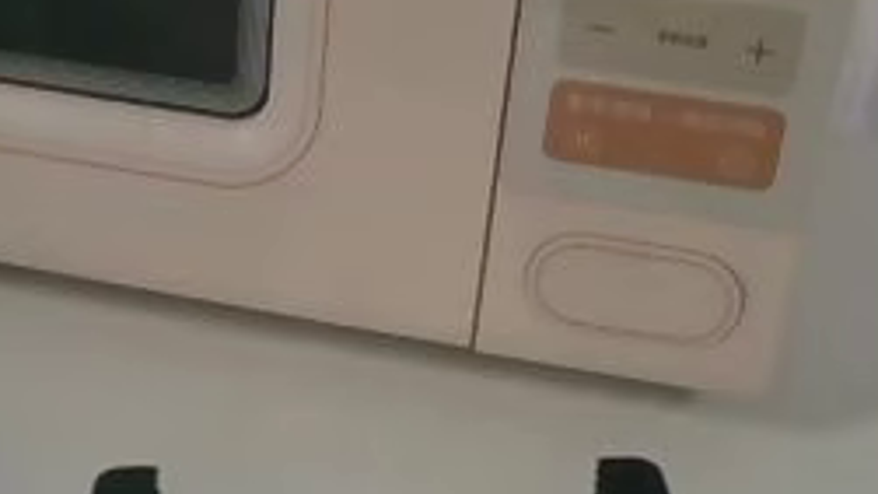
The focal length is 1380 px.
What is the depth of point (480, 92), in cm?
35.5
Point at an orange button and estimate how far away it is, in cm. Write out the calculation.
Location: (631, 131)
Opposite edges: (547, 118), (779, 152)
Size in pixels = √((779 - 547)² + (152 - 118)²) = 234 px
True size ≈ 5.8 cm
Distance = focal length · true size / size in pixels = 1380 · 5.8 / 234 = 34.2 cm
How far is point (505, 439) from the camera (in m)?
0.37
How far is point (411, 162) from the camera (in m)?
0.37
